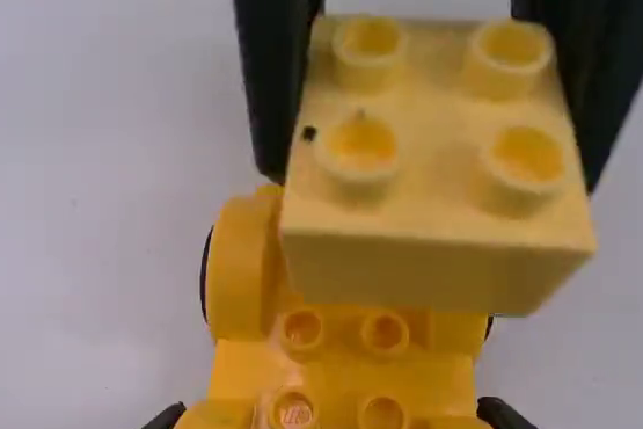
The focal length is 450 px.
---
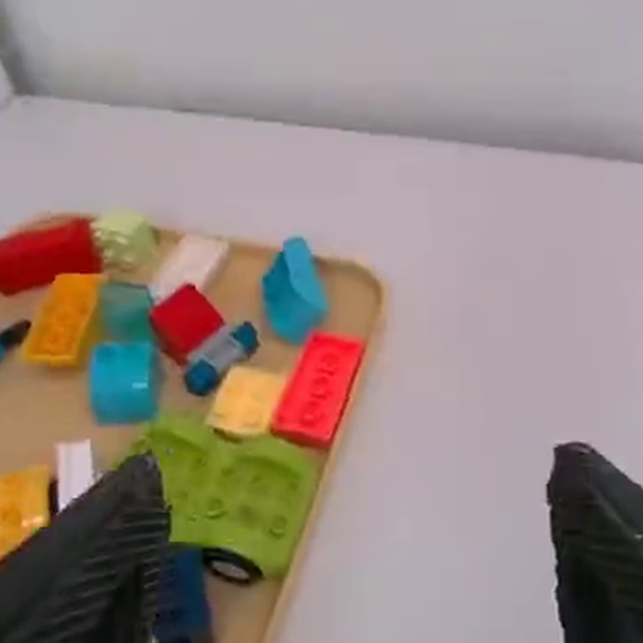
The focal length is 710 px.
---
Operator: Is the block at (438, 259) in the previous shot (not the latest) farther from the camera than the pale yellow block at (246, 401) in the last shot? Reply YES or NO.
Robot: NO
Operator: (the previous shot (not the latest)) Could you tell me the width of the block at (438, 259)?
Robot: 3.3cm
